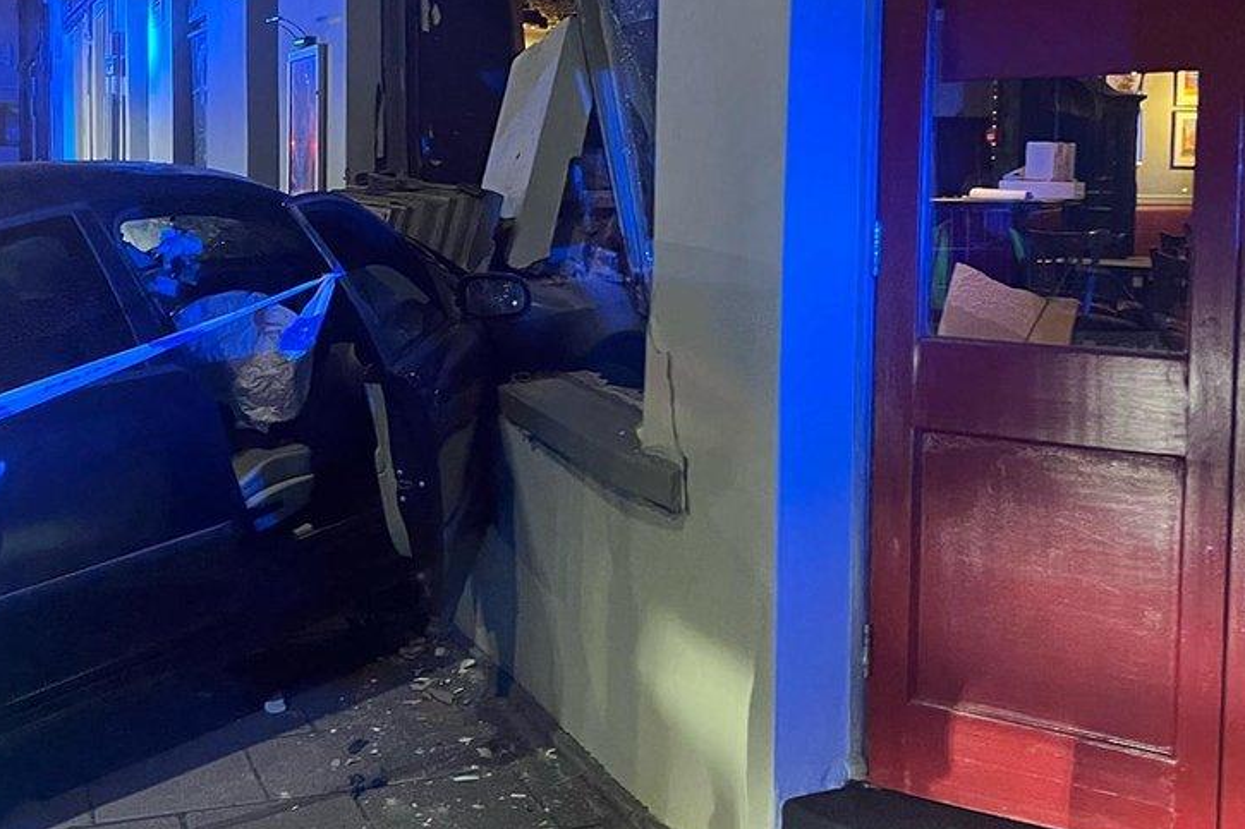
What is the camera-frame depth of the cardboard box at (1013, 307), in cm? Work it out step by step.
Edges: (945, 297), (1074, 329)
Actual size parallel to the image plane ≈ 29.7 cm
Size in pixels = √((1074 − 945)² + (329 − 297)²) = 133 px
Focal length ≈ 1430 px
Distance from the camera = focal length × actual size ÷ size in pixels = 1430 × 29.7 ÷ 133 = 319.3 cm
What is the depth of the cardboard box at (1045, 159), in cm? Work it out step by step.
Edges: (1021, 168), (1075, 168)
Actual size parallel to the image plane ≈ 12.0 cm
Size in pixels = 1075 − 1021 = 54 px
Distance from the camera = focal length × actual size ÷ size in pixels = 1430 × 12.0 ÷ 54 = 317.8 cm
